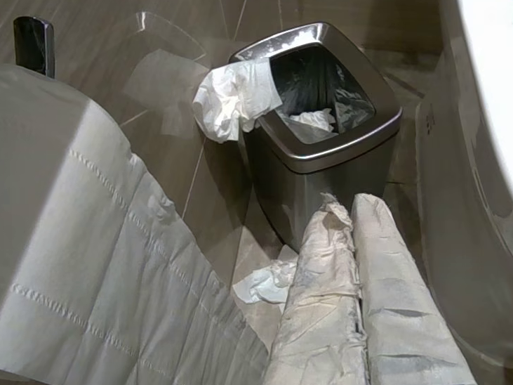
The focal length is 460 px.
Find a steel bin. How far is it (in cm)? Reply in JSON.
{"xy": [340, 148], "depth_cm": 55.4}
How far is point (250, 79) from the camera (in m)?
0.584
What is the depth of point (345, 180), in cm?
60.9
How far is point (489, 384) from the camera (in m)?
0.700
